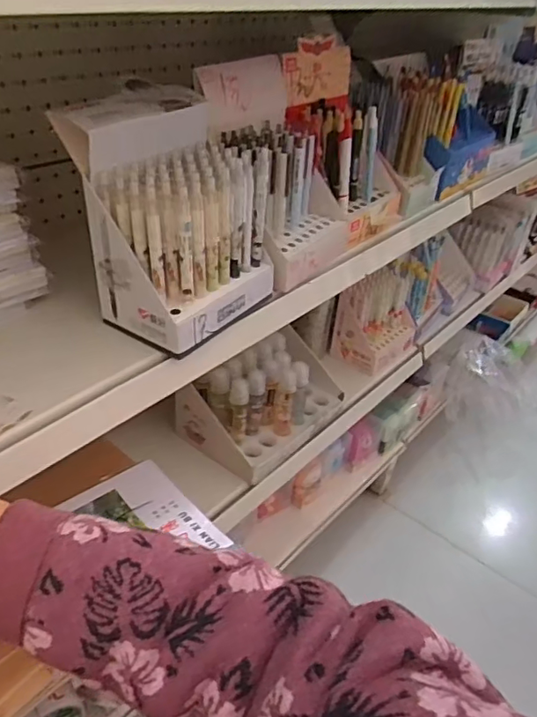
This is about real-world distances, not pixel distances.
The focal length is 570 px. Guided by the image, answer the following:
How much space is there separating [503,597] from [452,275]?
68.0 centimetres

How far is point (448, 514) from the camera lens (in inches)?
52.50

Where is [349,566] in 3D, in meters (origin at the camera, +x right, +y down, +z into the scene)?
(0.187, 0.483, 1.275)

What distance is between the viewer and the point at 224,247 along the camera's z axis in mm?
520

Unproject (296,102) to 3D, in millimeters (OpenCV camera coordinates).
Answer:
(32, -299, 695)

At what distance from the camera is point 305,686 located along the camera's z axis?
24.4 cm

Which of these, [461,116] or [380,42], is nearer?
[461,116]

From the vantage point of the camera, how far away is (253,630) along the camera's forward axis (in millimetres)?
266

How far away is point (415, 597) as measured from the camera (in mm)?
1224

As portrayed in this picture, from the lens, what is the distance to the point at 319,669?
0.248 metres

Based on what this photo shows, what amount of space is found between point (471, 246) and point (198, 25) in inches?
30.62

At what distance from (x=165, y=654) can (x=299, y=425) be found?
1.796 ft

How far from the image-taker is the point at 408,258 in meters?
1.086

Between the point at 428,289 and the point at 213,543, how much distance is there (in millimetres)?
717

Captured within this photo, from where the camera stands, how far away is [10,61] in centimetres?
60.0

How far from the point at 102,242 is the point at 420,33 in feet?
2.910

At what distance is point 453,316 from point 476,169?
1.094 ft

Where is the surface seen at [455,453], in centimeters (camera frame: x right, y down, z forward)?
(43.8, 22.4, 131.7)

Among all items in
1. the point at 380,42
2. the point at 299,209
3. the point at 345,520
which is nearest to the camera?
the point at 299,209

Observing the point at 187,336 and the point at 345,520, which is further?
the point at 345,520

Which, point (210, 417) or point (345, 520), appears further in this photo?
point (345, 520)

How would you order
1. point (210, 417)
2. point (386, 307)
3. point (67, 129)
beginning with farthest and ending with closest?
point (386, 307)
point (210, 417)
point (67, 129)

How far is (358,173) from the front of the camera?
73.5 centimetres
